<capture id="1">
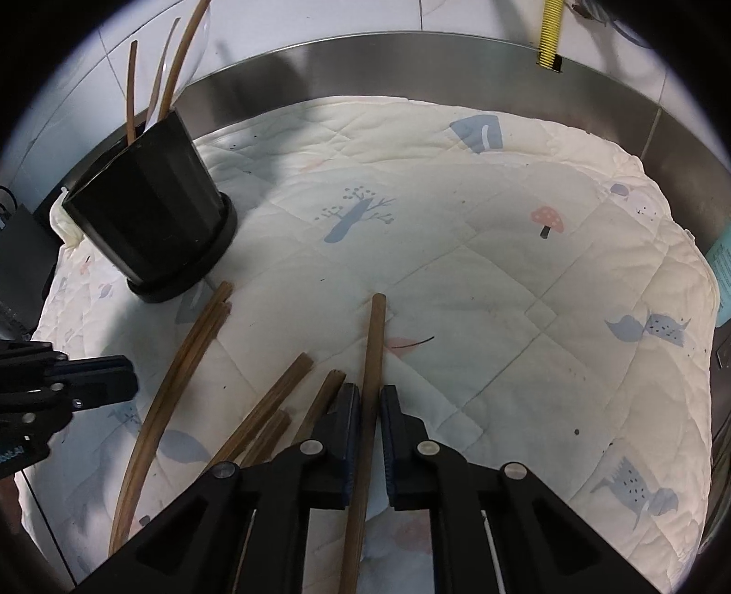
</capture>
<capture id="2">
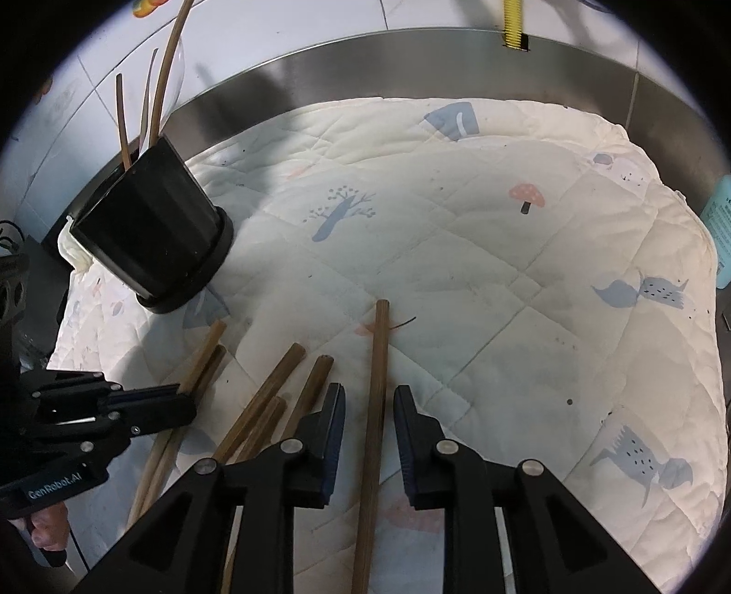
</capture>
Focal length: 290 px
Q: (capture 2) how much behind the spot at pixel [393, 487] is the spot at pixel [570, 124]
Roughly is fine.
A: The spot at pixel [570, 124] sits 0.09 m further back.
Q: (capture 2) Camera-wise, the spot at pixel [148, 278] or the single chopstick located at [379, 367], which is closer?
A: It's the single chopstick located at [379, 367].
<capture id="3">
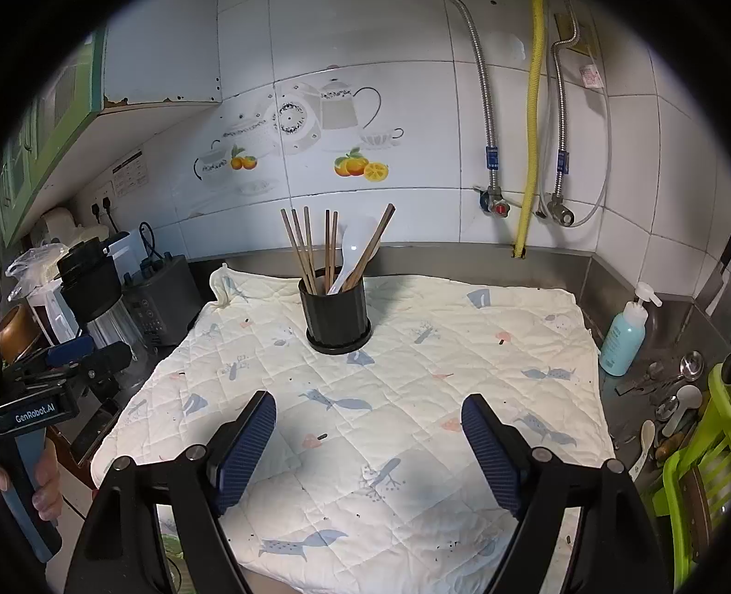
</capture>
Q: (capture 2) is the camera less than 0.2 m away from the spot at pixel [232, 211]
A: nope
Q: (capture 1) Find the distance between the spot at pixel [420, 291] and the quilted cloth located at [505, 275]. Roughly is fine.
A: About 0.05 m, straight-line.
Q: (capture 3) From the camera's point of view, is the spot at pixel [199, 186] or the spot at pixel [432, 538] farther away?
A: The spot at pixel [199, 186] is more distant.
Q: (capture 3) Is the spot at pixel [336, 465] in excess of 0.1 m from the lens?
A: yep
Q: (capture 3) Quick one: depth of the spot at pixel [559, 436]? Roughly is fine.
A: 0.26 m or so.
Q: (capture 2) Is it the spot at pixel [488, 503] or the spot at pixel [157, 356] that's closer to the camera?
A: The spot at pixel [488, 503] is closest.
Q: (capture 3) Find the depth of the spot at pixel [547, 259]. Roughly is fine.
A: That's 0.48 m.
